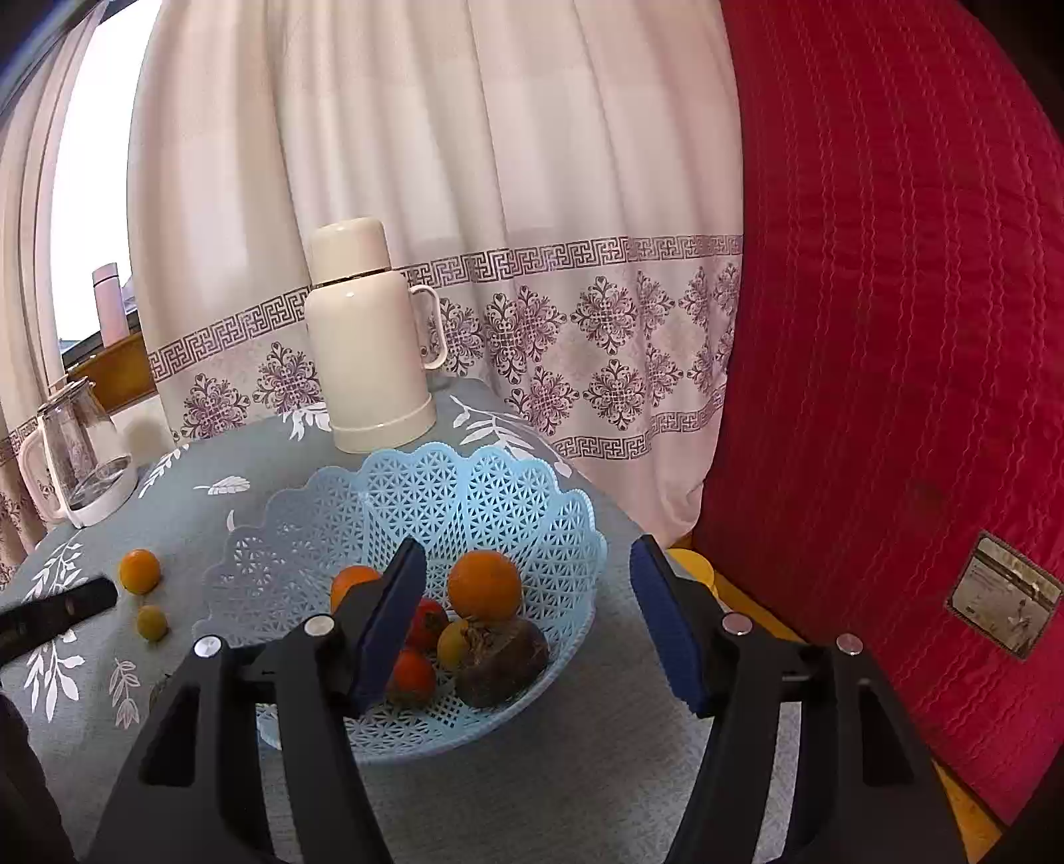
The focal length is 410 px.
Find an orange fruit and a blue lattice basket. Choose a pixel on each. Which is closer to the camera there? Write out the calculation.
Orange fruit: at (482, 580), depth ≈ 18.6 cm
Blue lattice basket: at (437, 496), depth ≈ 27.2 cm
Comparison: 18.6 < 27.2
Answer: orange fruit
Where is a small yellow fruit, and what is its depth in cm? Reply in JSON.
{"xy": [452, 649], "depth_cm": 16.1}
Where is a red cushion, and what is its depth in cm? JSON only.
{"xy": [877, 496], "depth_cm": 59.8}
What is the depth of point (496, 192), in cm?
55.2
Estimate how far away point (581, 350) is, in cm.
78.0
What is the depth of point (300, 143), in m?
0.448
